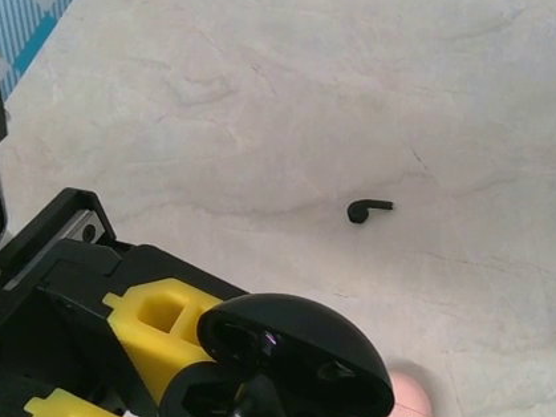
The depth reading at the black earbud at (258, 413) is 109 mm.
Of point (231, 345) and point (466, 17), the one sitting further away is point (466, 17).
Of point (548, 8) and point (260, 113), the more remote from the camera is point (260, 113).
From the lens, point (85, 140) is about 553 mm away.
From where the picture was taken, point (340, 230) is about 384 mm away.
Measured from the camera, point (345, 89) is 439 mm away.
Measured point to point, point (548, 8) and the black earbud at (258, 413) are 399 mm apart.
